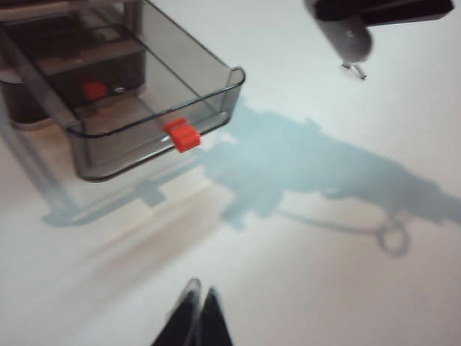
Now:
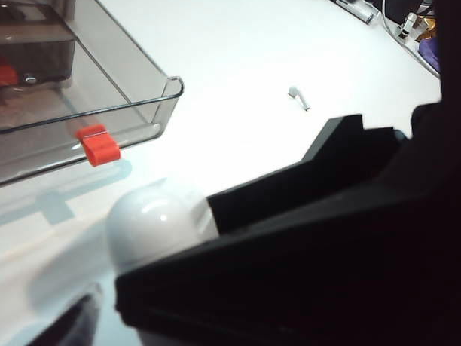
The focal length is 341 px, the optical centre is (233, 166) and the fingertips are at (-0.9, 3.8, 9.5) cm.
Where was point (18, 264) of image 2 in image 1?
[130, 240]
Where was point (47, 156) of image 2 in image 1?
[144, 149]
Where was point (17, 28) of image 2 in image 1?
[100, 48]
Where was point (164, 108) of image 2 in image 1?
[230, 97]
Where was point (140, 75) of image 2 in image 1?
[205, 71]
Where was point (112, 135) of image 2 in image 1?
[191, 125]
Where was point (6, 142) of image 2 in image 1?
[112, 141]
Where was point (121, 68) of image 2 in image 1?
[188, 68]
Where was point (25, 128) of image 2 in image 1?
[131, 126]
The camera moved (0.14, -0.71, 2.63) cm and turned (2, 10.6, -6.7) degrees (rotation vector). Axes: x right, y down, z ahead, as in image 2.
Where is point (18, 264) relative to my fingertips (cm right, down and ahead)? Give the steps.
Match in image 1: (130, 240)
Lens distortion: small
Corrected for the turn = (130, 240) rotated by (-2, -10.6, 6.7) degrees = (45, 242)
Disparity in x = 45 - 18 = 27 px
Pixels from centre = 45 - 233 = -188 px
Depth = (focal length · move right - pixels from centre · move ahead) / disparity = (341 · 0.14 - (-188) · 2.63) / 27 = (47.74 - (-494.44)) / 27 = 542.18 / 27 = 20.1 cm
Right of the camera = (x - centre x) · depth / focal length = (18 - 233) · 20.1 / 341 = -12.7 cm
Down from the camera = (y - centre y) · depth / focal length = (264 - 166) · 20.1 / 341 = 5.8 cm
Offset = (right, down, depth) - fingertips = (-12.7, 5.8, 20.1) - (-0.9, 3.8, 9.5) = (-11.8, 2.0, 10.6) cm
Between the fingers? no
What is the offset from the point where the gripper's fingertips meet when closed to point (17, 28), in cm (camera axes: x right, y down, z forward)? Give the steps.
Match in image 1: (100, 48)
Lens distortion: small
Corrected for the turn = (100, 48) rotated by (-2, -10.6, 6.7) degrees = (39, 31)
Disparity in x = 39 - 17 = 22 px
Pixels from centre = 39 - 233 = -194 px
Depth = (focal length · move right - pixels from centre · move ahead) / disparity = (341 · 0.14 - (-194) · 2.63) / 22 = (47.74 - (-510.22)) / 22 = 557.96 / 22 = 25.4 cm
Right of the camera = (x - centre x) · depth / focal length = (17 - 233) · 25.4 / 341 = -16.1 cm
Down from the camera = (y - centre y) · depth / focal length = (28 - 166) · 25.4 / 341 = -10.3 cm
Offset = (right, down, depth) - fingertips = (-16.1, -10.3, 25.4) - (-0.9, 3.8, 9.5) = (-15.2, -14.1, 15.9) cm
Between the fingers? no
